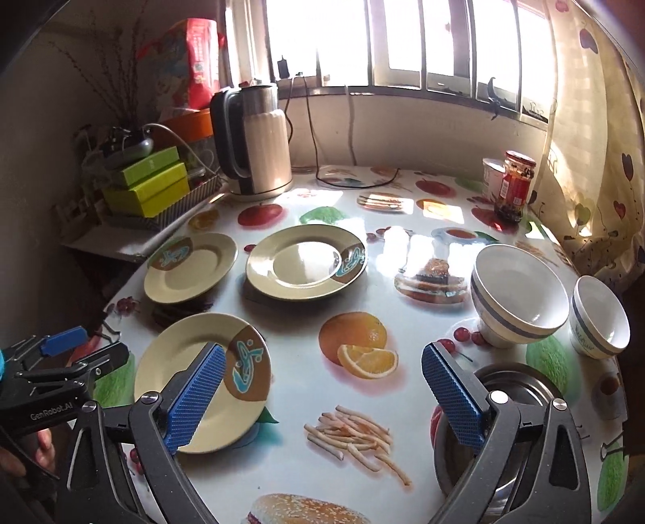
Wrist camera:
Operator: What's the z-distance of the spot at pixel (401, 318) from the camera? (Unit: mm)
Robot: Roughly 242 mm.
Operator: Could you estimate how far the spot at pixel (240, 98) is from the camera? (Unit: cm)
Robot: Roughly 34.7 cm.
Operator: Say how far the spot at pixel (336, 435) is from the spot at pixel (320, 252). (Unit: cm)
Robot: Roughly 22.0 cm.
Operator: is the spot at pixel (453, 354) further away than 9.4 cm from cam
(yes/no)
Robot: Yes.
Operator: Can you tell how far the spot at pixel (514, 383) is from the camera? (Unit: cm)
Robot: Roughly 14.2 cm.
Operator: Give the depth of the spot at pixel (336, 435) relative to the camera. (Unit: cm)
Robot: Roughly 16.2 cm.
